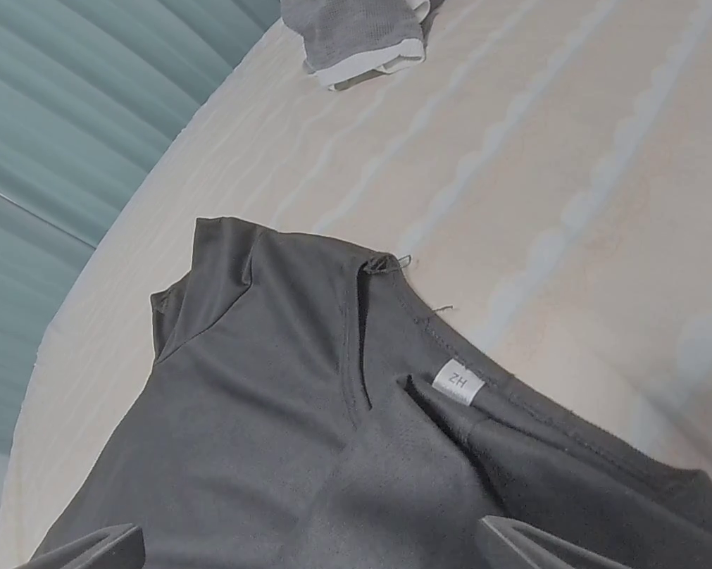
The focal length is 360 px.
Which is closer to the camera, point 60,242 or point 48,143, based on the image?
point 48,143

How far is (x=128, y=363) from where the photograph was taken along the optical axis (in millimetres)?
396

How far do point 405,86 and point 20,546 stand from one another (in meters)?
0.903

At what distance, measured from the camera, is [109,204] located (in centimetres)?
136.7

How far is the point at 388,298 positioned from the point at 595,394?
111 mm

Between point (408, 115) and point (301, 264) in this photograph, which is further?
point (408, 115)

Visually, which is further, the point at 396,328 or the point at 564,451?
the point at 396,328

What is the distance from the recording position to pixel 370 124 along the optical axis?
0.323 m

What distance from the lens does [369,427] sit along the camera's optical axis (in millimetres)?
147

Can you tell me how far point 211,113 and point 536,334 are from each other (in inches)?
39.37

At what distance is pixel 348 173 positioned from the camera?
0.981 feet

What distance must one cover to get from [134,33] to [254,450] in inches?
63.93

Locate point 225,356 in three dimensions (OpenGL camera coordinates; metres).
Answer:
(-0.097, -0.053, -0.257)

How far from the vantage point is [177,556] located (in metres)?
0.180

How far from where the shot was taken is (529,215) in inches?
7.15

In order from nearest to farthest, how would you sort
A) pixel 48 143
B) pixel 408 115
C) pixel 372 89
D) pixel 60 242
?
pixel 408 115, pixel 372 89, pixel 48 143, pixel 60 242

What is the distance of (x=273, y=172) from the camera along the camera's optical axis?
1.301 ft

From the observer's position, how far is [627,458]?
10.1 centimetres

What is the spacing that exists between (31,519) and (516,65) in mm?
891

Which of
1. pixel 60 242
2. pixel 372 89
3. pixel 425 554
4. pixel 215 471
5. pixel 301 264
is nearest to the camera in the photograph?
pixel 425 554

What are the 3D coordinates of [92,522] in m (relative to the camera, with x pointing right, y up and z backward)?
(-0.261, -0.232, -0.256)

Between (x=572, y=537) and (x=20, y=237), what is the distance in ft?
6.280

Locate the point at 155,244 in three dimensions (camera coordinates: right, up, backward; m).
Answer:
(-0.342, 0.078, -0.575)
